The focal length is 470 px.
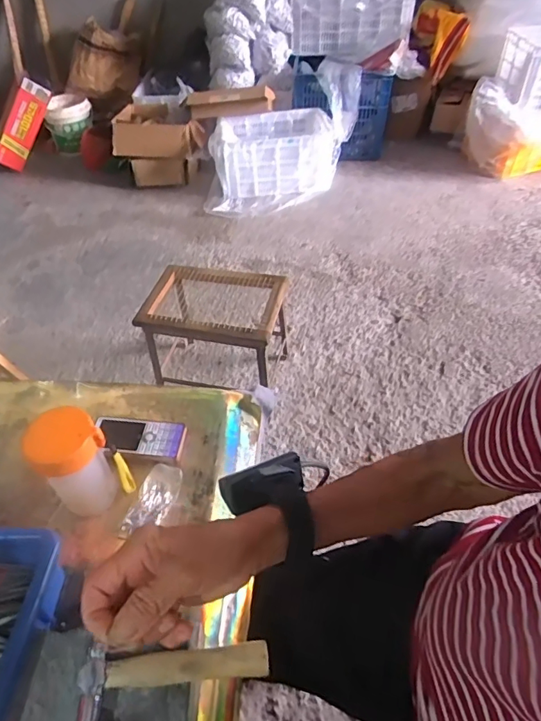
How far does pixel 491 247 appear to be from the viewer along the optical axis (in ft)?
5.842

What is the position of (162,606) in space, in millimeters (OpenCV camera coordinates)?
(-68, 153, 293)

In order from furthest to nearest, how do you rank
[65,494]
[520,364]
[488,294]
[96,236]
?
[96,236] > [488,294] > [520,364] > [65,494]

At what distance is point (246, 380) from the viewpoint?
1411 millimetres

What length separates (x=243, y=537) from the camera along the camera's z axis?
321mm

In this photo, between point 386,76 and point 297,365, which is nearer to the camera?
point 297,365

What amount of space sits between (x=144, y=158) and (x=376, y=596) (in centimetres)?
222.7

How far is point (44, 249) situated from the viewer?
1.956m

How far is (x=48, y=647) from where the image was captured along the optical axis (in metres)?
0.411

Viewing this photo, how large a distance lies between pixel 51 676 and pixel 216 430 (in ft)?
1.013

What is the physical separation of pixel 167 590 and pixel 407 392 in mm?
1137

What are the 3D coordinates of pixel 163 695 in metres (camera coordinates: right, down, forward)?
(-0.087, 0.272, 0.383)

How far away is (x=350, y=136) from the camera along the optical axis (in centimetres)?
226.4

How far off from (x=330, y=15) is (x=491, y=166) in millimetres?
1052

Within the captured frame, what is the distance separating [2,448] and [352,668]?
1.627ft

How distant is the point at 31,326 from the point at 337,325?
41.49 inches

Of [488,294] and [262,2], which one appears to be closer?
[488,294]

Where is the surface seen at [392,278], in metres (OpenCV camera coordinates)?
(0.437, -0.298, 1.704)

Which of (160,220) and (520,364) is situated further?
(160,220)

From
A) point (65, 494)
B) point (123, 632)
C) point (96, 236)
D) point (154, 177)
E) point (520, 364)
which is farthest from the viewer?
point (154, 177)

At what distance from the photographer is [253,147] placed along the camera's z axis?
2033mm

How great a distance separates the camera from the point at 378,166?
2.319 m

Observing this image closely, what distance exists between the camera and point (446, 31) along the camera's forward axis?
2.129 metres
